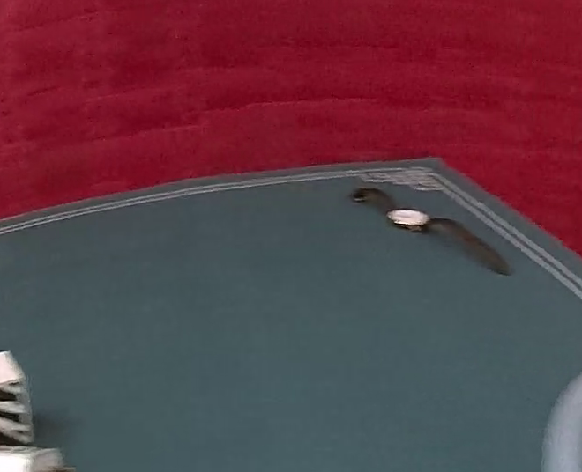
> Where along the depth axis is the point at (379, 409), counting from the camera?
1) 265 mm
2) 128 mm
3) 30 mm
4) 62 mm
1)
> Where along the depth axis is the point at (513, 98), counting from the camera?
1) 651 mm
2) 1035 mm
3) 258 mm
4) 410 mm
1)
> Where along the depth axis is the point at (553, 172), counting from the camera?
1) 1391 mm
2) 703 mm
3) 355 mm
2)
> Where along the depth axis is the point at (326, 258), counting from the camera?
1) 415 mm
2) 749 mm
1)
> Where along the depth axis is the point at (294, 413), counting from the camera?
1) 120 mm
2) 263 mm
2)
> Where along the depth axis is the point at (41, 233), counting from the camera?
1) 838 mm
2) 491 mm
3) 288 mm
2)
